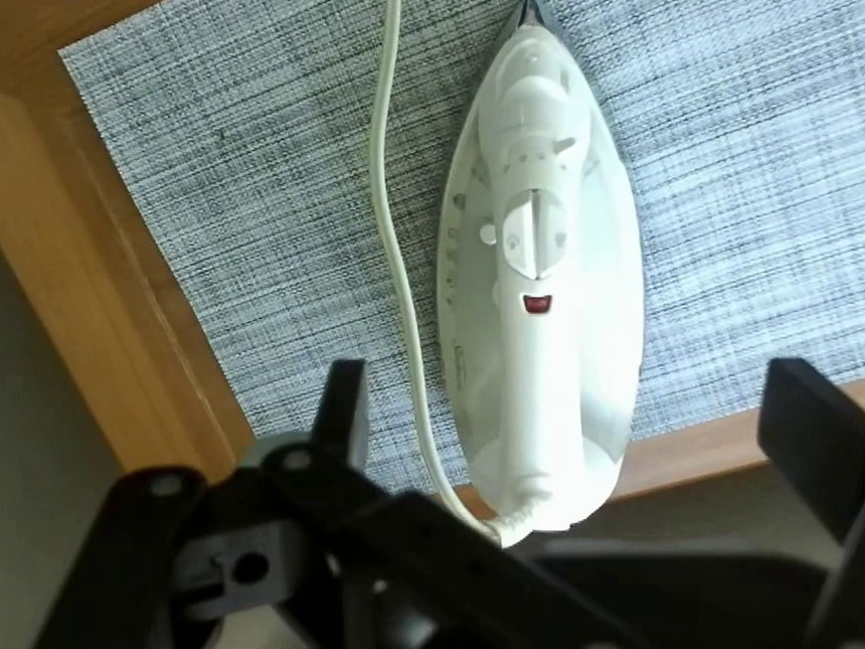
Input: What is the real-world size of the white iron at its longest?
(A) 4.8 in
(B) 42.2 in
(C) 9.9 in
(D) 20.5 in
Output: (C)
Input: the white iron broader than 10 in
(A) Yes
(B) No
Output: (B)
